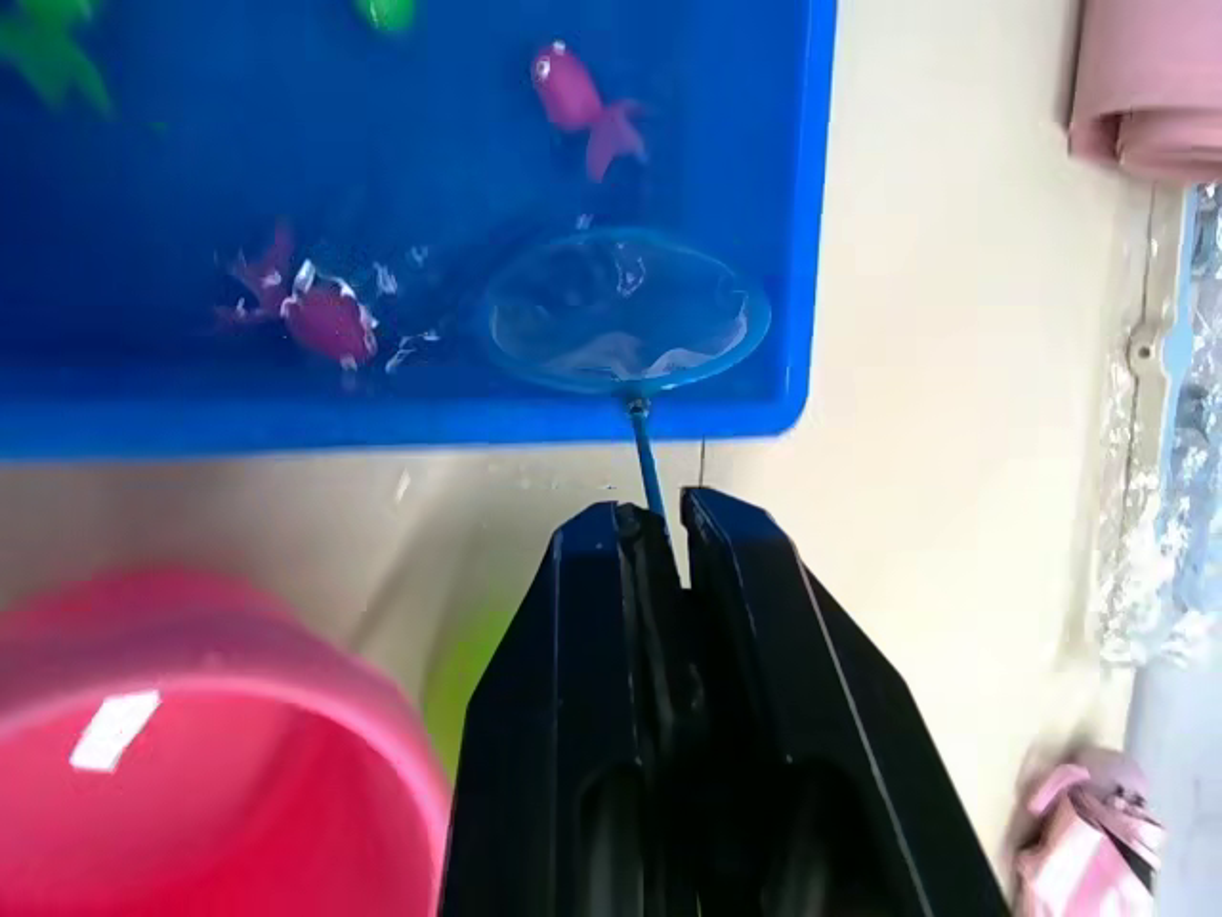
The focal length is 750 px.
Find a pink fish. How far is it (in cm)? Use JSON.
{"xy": [566, 90], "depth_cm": 19.1}
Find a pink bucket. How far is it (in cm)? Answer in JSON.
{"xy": [205, 763], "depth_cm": 17.7}
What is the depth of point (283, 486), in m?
0.182
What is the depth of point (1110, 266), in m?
0.390
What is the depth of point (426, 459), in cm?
19.9
